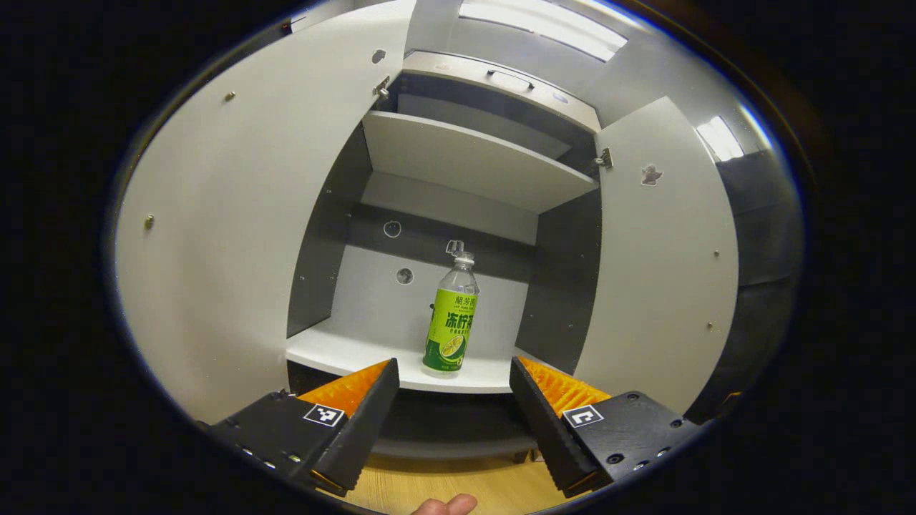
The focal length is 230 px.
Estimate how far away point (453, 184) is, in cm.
53.6
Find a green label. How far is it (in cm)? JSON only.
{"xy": [456, 305], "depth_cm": 29.9}
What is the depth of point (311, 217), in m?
0.26
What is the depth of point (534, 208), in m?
0.58
